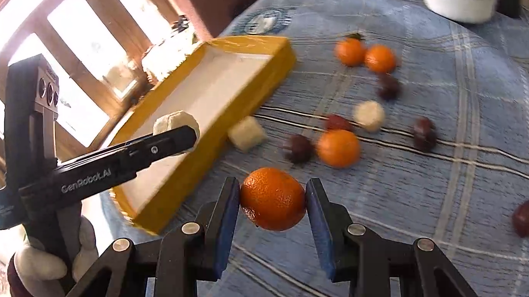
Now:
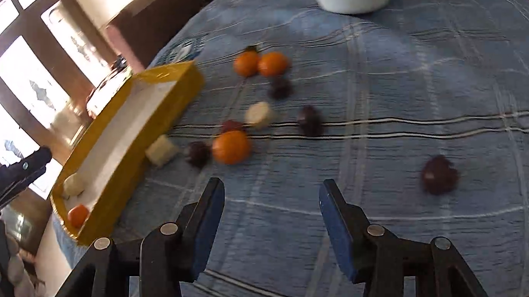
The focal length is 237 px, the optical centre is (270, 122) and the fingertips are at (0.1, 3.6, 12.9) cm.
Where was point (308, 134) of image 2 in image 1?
[419, 148]
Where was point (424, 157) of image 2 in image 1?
[518, 196]
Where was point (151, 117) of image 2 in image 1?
[239, 93]
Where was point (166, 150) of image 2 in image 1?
[254, 135]
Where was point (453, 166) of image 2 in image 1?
out of view
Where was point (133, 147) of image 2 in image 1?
[216, 125]
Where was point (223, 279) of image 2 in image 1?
[312, 293]
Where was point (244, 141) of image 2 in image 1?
[354, 144]
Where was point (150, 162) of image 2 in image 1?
[232, 144]
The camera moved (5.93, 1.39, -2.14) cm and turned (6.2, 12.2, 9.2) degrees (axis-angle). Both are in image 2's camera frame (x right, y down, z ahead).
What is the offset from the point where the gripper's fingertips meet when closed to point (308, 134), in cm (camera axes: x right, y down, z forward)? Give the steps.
Same point in image 1: (419, 148)
Lens distortion: too large to triangulate
Estimated depth ~ 21.0 cm
Right of the camera = (x - centre x) * depth / focal length = (308 - 270) * 21.0 / 237 = 3.4 cm
Down from the camera = (y - centre y) * depth / focal length = (134 - 122) * 21.0 / 237 = 1.1 cm
Offset = (right, down, depth) - fingertips = (3.4, 1.1, 21.0) - (0.1, 3.6, 12.9) = (3.3, -2.5, 8.1) cm
If I closed now, would that point be between the fingertips? no
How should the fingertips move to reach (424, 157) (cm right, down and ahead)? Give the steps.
Same point in image 1: (518, 196)
Lens distortion: too large to triangulate
Estimated depth ~ 15.6 cm
Right of the camera ~ 12.2 cm
Down from the camera ~ 2.7 cm
Offset = (right, down, depth) - fingertips = (12.2, 2.7, 15.6) - (0.1, 3.6, 12.9) = (12.1, -0.9, 2.7) cm
If I closed now, would that point be between the fingertips? no
